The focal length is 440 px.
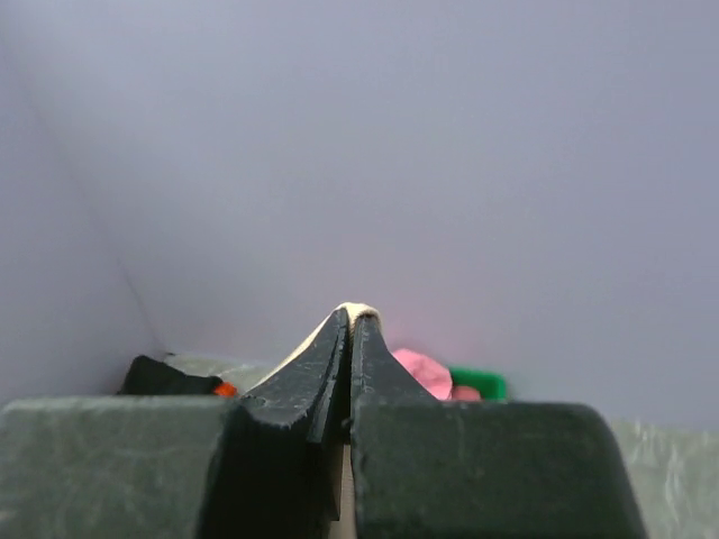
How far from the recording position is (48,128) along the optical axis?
2.444 feet

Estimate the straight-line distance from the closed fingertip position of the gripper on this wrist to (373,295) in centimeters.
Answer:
61.4

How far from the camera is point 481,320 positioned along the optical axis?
0.728 m

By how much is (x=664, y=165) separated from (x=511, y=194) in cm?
17.7

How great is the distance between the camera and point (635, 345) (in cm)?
67.1

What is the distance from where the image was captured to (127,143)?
0.722m

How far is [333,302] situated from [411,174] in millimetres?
292

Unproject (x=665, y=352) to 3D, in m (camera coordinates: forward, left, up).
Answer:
(0.663, -0.451, -0.129)

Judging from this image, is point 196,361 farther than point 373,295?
Yes

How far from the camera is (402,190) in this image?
634 mm

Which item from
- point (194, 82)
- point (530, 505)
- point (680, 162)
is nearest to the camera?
point (530, 505)

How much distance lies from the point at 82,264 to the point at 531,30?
0.829m

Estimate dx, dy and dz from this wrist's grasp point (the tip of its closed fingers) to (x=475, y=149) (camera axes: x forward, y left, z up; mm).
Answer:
(423, -144, 171)

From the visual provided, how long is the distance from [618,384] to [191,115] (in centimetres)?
80.2

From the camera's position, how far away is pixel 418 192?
62.8 centimetres

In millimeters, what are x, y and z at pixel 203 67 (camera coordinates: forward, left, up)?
(611, 230, 278)

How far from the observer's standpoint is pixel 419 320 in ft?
2.512

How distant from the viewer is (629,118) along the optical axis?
501 mm

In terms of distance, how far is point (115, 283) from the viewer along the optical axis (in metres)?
0.892

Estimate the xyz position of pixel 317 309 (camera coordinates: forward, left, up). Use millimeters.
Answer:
(818, 95, -78)

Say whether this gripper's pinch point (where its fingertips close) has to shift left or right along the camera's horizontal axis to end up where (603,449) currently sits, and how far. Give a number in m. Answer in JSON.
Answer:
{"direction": "right", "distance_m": 0.022}

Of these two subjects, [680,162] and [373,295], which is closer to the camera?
[680,162]

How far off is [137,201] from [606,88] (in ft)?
2.463

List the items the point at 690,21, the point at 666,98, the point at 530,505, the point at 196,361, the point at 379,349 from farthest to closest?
the point at 196,361
the point at 666,98
the point at 690,21
the point at 379,349
the point at 530,505

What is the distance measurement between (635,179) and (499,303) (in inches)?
10.28

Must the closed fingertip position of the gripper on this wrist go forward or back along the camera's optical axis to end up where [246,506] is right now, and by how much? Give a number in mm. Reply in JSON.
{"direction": "back", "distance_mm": 111}

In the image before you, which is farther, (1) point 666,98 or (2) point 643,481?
(2) point 643,481
